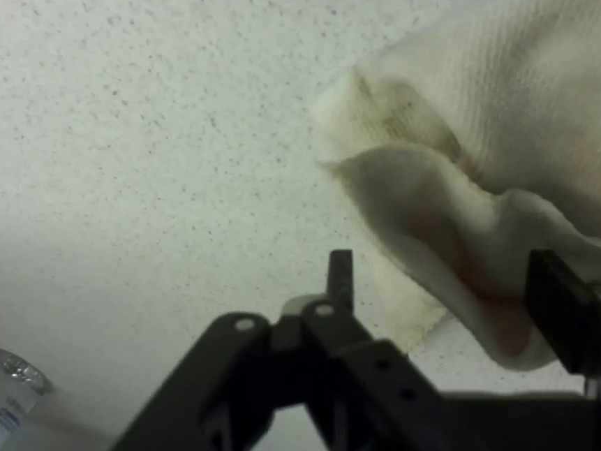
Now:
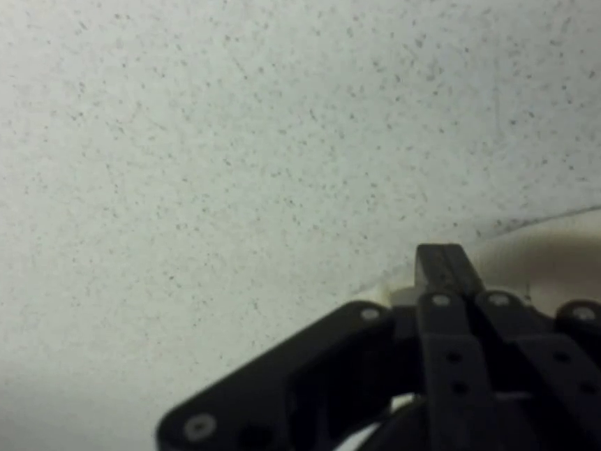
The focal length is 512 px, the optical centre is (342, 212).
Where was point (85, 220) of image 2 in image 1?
[5, 24]
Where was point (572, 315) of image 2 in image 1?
on the gripper
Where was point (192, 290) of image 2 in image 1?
[139, 106]
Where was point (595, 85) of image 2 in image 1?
out of view
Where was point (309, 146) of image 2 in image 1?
out of view
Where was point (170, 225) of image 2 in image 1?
[101, 19]
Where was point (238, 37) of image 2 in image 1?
out of view
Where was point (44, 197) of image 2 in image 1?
out of view
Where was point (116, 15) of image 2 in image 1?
out of view
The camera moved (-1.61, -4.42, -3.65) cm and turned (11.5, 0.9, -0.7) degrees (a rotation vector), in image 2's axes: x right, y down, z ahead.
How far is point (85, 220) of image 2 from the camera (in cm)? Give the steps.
In image 1: (5, 24)
Lens distortion: small
With the camera's turn undone = (5, 24) rotated by (-11.5, -0.9, 0.7) degrees = (13, 129)
Parallax in y = 129 - 220 = -91 px
Pixels from centre = 129 - 212 = -83 px
Depth = (focal length · move down - pixels from centre · move ahead) / parallax = (512 · (-4.42) - (-83) · (-3.65)) / (-91) = (-2263.04 - 302.95) / (-91) = -2565.99 / (-91) = 28.2 cm
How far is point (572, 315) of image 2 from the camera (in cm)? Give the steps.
In image 1: it moves with the camera, so can't triangulate
Depth by eye ≈ 11.9 cm
